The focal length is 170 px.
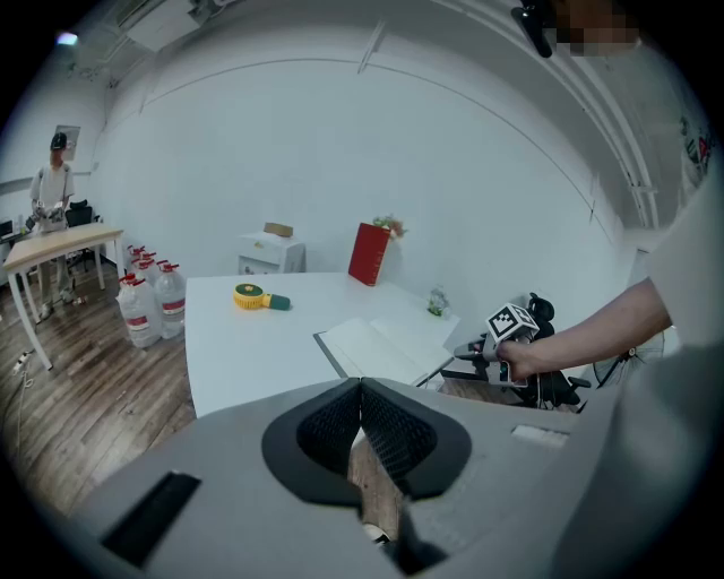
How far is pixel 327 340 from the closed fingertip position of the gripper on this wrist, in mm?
276

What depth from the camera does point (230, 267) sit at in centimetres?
111.3

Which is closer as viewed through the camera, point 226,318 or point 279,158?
point 226,318

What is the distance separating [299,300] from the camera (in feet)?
1.658

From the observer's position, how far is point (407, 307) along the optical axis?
2.277 ft

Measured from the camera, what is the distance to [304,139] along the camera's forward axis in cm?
82.6

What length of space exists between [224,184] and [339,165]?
84.4 cm

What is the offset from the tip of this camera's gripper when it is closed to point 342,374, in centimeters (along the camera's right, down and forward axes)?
(-4.4, 10.3, 17.9)

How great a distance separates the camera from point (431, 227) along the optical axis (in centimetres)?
100.4

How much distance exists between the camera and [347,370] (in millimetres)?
302

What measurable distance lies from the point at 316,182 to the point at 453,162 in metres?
0.868

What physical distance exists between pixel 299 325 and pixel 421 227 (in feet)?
3.069

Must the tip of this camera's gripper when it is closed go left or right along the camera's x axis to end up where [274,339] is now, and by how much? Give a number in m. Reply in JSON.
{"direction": "left", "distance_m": 0.189}

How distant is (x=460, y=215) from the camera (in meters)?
0.967

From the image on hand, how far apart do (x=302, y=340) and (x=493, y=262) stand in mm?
1343

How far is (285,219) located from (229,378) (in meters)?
1.027

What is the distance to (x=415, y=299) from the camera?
820 millimetres

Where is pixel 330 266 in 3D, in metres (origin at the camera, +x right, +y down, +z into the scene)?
(-0.205, -0.150, 1.102)

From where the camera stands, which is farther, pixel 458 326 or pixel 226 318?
pixel 458 326

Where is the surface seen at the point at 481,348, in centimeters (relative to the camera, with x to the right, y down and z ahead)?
(26.8, 13.5, 32.7)

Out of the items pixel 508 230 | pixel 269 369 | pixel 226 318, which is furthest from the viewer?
pixel 508 230

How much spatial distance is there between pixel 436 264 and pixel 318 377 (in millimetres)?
1043

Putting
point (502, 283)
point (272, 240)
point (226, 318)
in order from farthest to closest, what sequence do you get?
point (502, 283)
point (272, 240)
point (226, 318)

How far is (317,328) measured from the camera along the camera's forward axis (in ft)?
1.314

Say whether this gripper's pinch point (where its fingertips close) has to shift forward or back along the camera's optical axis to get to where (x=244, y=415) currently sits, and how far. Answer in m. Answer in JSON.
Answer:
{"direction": "back", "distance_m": 0.055}

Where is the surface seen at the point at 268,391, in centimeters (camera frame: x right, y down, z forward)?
(-14.0, 15.5, 21.5)

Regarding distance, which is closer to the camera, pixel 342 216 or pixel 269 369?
pixel 269 369
